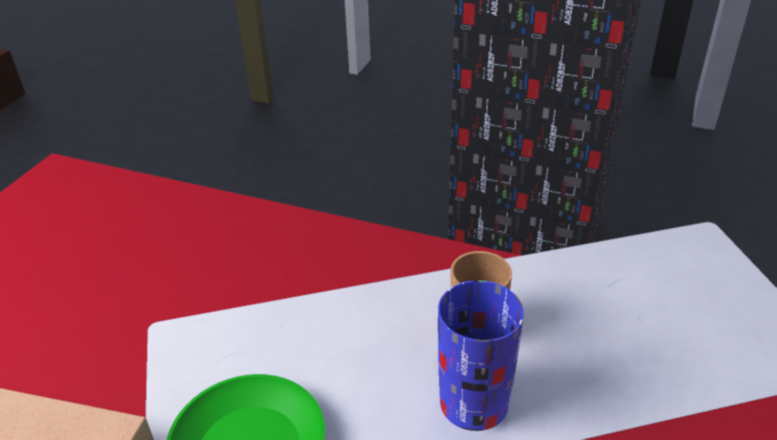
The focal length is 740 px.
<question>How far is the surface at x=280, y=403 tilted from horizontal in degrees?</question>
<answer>36 degrees</answer>
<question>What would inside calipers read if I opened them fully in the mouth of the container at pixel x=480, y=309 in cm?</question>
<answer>6.3 centimetres</answer>
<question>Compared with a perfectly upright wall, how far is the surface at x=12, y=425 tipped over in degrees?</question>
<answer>90 degrees</answer>
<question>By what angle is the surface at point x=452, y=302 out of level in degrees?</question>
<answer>89 degrees</answer>
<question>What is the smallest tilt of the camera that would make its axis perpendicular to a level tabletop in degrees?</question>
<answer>52 degrees</answer>
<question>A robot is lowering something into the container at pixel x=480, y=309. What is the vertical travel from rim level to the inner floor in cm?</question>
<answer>10.7 centimetres</answer>
